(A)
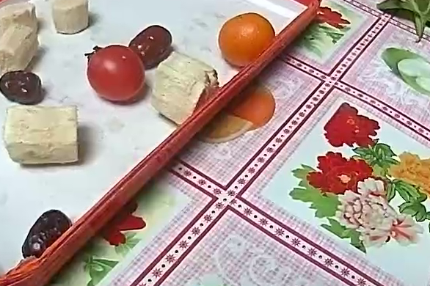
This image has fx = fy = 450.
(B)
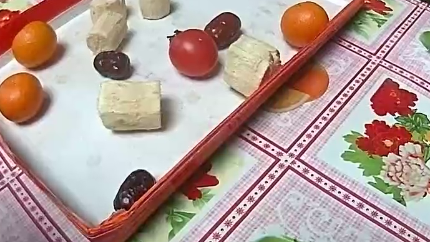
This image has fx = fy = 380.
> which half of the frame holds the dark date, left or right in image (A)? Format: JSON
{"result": "left"}
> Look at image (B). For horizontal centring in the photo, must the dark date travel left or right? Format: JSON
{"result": "right"}
